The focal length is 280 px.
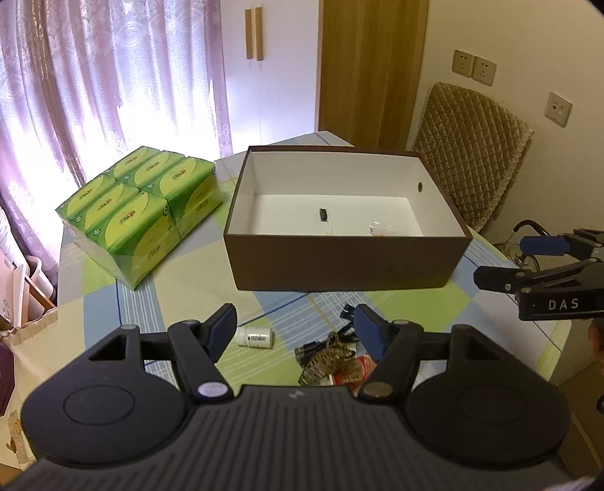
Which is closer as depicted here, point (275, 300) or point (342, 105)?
point (275, 300)

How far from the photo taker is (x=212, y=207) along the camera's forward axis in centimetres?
54.0

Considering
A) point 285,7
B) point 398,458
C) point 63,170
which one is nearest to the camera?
point 398,458

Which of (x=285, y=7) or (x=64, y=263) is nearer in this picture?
(x=64, y=263)

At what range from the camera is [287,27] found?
707mm

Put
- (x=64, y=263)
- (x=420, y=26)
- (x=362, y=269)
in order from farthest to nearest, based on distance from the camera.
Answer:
1. (x=420, y=26)
2. (x=64, y=263)
3. (x=362, y=269)

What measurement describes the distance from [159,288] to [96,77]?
1.215m

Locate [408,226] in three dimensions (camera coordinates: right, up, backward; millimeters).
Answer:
(222, 27, -528)

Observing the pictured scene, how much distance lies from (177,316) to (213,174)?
27.1 cm

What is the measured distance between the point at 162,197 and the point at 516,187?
1.054 metres

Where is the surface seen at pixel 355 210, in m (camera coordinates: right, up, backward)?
(0.118, 0.061, -0.559)

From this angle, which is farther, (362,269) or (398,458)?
(362,269)

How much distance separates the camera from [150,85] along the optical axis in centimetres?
111.8

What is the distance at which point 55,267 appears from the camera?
128.9 centimetres

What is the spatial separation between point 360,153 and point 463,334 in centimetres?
48.3

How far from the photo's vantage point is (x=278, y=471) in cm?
3.7

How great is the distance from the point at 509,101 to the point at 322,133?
0.666m

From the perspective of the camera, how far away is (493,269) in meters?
0.174

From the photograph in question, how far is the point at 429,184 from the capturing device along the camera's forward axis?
0.478 metres

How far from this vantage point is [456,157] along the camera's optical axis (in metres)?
0.870

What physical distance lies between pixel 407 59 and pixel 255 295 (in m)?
0.970

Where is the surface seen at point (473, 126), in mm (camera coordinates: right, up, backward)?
(608, 391, -769)

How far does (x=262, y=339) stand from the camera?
344 mm
